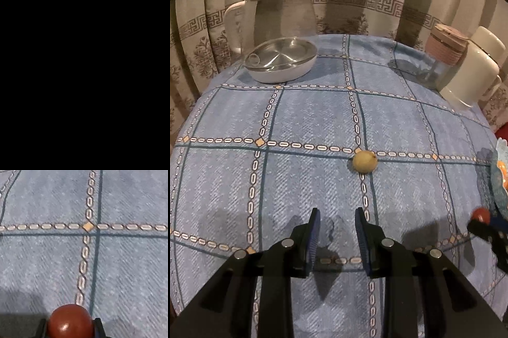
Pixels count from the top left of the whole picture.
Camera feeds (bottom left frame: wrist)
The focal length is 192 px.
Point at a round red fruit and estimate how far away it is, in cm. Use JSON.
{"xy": [70, 328], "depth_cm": 10.5}
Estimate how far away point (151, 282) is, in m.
0.166
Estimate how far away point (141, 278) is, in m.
0.170
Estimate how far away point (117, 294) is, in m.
0.170
